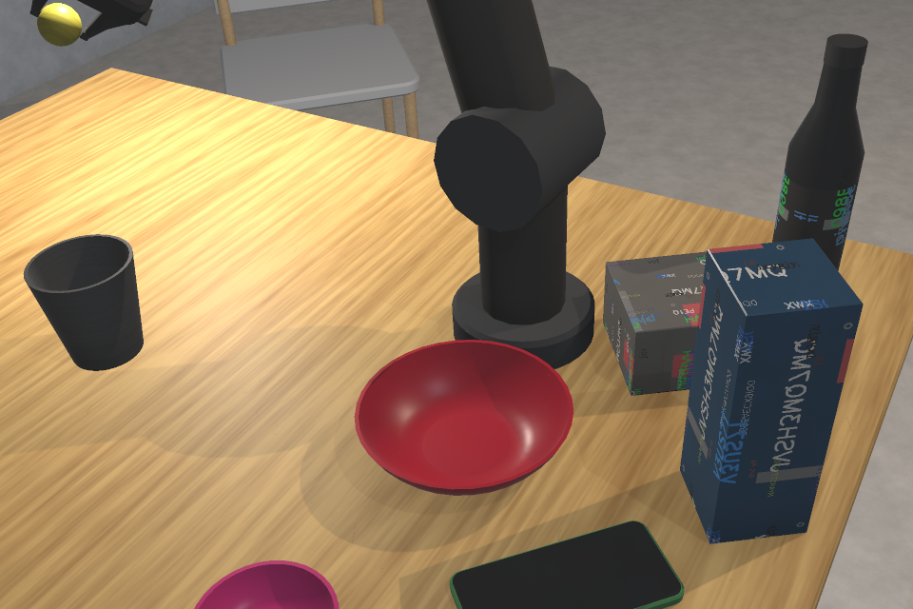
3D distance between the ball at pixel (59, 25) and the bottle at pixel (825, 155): 744 mm
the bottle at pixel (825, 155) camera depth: 773 mm
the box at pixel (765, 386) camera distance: 564 mm
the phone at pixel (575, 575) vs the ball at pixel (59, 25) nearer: The phone
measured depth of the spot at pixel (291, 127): 1201 mm
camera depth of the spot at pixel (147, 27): 3798 mm
